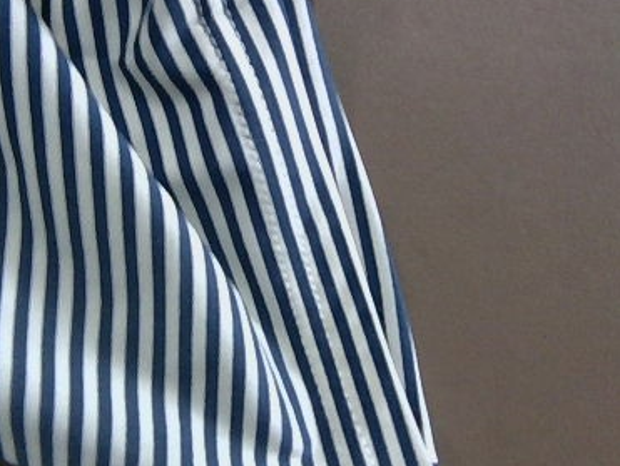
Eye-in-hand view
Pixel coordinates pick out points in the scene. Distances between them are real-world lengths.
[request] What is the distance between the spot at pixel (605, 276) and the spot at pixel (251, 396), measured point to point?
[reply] 98 mm.
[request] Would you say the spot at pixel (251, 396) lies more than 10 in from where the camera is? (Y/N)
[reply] N.
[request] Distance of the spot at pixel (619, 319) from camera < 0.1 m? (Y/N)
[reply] N.
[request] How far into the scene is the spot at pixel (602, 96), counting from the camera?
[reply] 206 mm.
